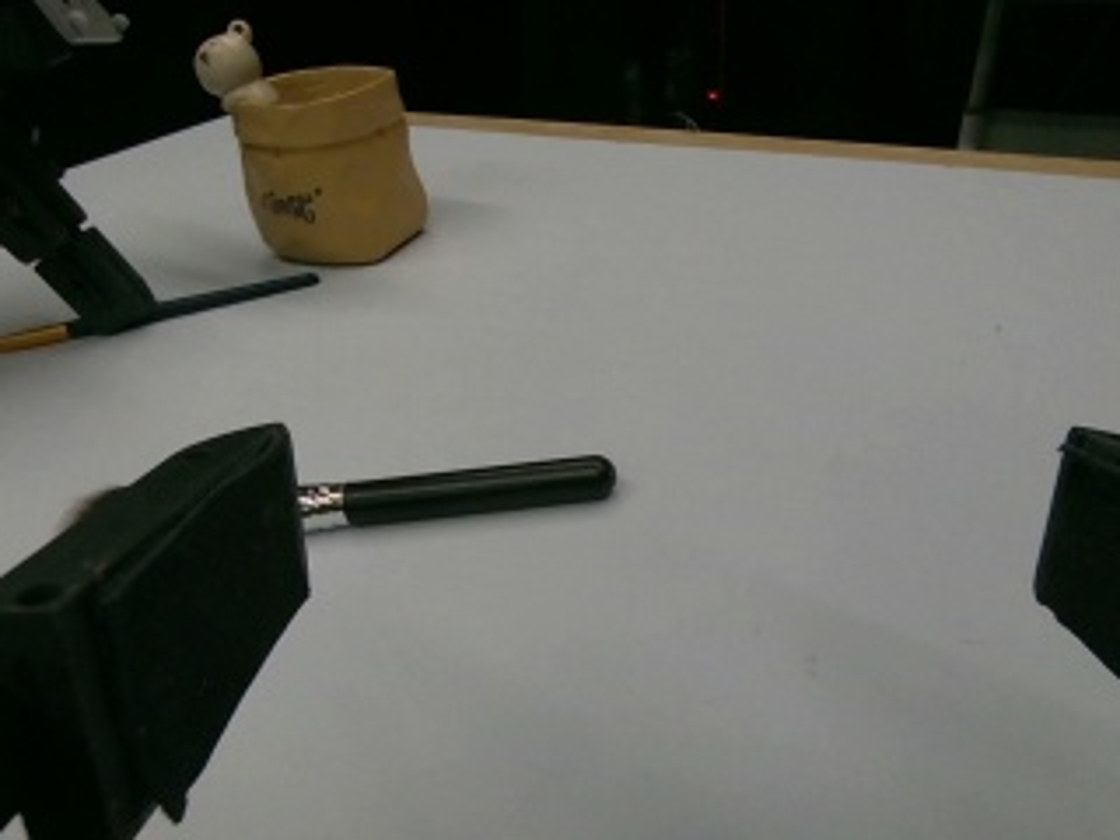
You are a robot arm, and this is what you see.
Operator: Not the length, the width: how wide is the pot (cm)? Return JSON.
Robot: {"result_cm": 8}
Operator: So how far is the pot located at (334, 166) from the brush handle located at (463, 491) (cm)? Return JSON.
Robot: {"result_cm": 20}
